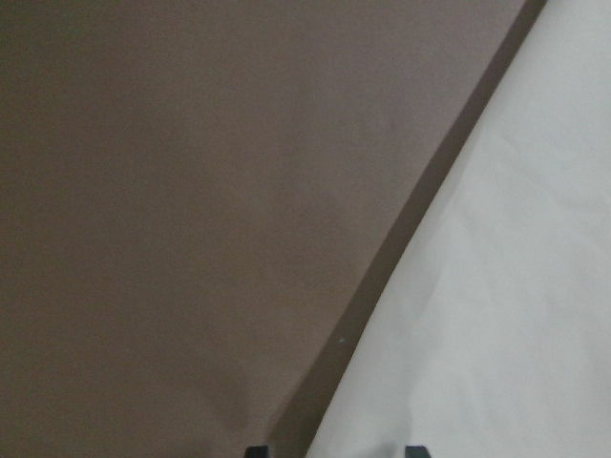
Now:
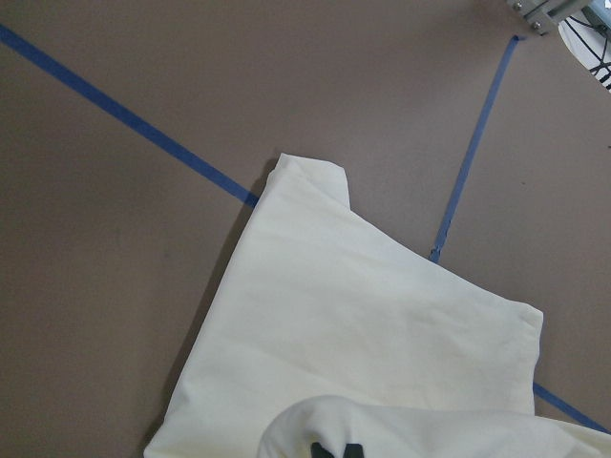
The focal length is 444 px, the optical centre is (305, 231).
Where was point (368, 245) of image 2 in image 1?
out of view
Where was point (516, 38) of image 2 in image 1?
out of view
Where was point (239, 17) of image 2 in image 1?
out of view
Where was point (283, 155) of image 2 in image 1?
out of view
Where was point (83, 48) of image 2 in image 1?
out of view
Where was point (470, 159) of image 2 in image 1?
out of view
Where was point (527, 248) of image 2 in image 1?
out of view
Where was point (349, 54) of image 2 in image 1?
out of view
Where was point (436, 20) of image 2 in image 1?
out of view
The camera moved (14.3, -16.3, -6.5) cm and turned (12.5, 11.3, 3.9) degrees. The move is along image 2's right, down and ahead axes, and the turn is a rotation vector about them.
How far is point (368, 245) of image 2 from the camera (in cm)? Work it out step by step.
Same point in image 1: out of view, so can't triangulate
Depth by eye ≈ 37.0 cm
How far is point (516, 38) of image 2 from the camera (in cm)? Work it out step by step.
Same point in image 1: out of view, so can't triangulate
Depth by eye ≈ 51.1 cm
